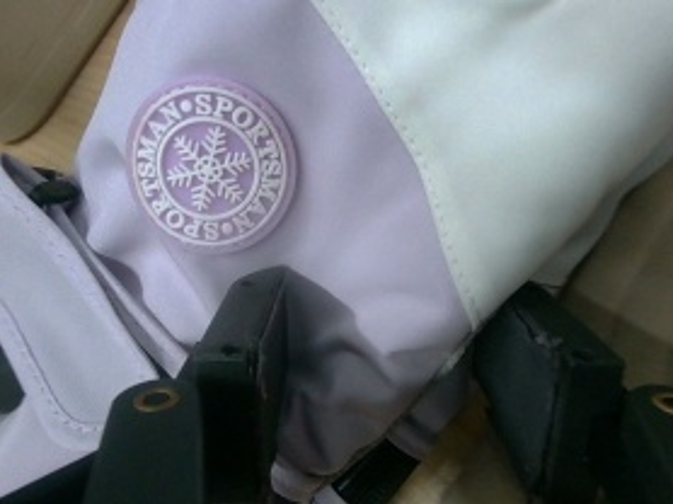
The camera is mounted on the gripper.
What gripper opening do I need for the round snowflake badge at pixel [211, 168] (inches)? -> About 1.2in, judging by the image.
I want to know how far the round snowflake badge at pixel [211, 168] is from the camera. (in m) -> Its depth is about 0.094m.
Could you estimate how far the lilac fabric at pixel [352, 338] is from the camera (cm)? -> Depth: 8.9cm.
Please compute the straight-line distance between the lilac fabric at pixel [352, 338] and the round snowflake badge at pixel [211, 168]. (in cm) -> Estimated: 3.9cm.
